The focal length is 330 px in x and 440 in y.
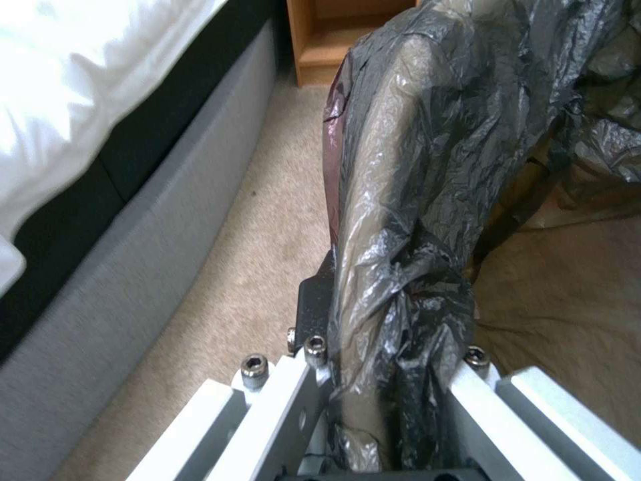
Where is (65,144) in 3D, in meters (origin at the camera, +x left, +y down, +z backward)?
(0.290, -0.084, -0.369)

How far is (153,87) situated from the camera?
0.478 m

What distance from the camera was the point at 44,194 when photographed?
0.355 m

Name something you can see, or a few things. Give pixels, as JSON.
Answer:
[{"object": "crumpled liner", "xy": [400, 201]}]

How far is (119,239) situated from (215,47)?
30.8 cm

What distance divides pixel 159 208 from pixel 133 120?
118mm

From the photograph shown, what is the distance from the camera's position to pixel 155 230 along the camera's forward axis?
55.6 centimetres

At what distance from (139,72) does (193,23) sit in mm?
125

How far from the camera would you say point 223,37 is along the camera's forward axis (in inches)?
23.98

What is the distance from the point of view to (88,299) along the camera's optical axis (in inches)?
18.67

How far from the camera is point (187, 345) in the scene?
1.938ft

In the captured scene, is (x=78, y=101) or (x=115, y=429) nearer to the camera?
(x=78, y=101)

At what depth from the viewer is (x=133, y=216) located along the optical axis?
20.57 inches

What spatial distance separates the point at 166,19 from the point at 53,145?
22.4 cm

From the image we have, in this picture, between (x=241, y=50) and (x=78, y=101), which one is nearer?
(x=78, y=101)

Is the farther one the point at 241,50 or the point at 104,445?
the point at 241,50

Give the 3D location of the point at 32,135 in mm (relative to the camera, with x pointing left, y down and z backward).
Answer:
(298, -83, -335)

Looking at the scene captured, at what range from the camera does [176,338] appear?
60.1cm
